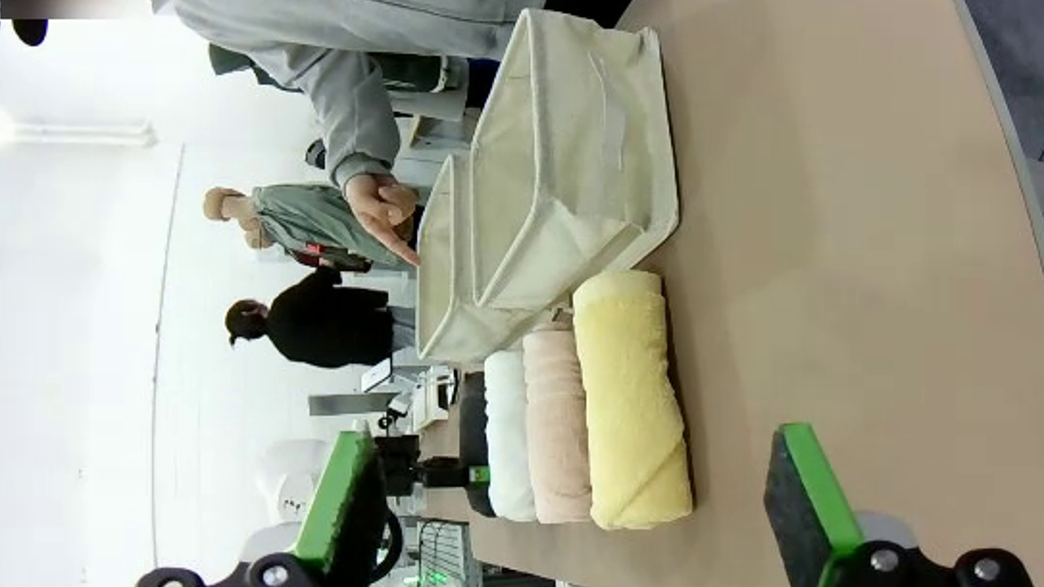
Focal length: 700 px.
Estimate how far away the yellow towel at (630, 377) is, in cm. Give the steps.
Physical size ≈ 21.0 cm
Endpoints: (620, 271), (644, 526)
Apparent size = √((644 - 620)² + (526 - 271)²) = 256 px
Depth = focal length · physical size / apparent size = 700 · 21.0 / 256 = 57.4 cm
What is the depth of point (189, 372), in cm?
439.1
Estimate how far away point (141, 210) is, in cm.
468.2
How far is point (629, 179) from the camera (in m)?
0.59
